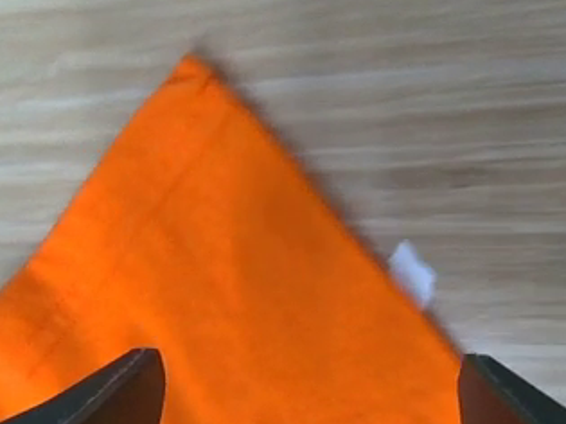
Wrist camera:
depth check: the point at (324, 0) vs the point at (119, 196), which is farther The point at (119, 196)
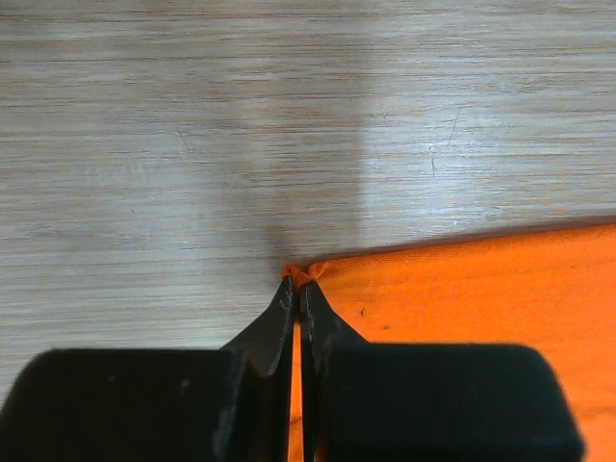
depth check: the point at (119, 16) vs the point at (469, 225), which is farther The point at (469, 225)
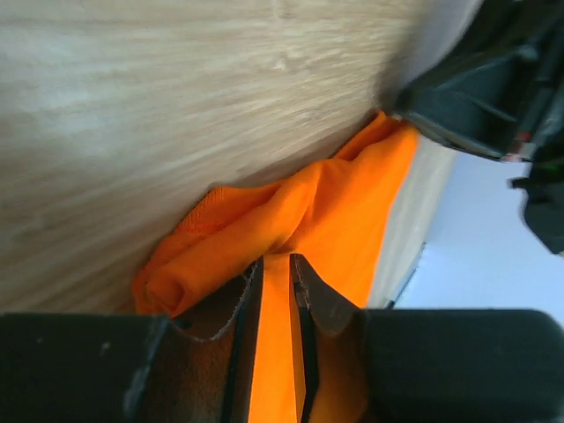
depth check: the point at (142, 251) vs the point at (531, 241), which is farther The point at (531, 241)
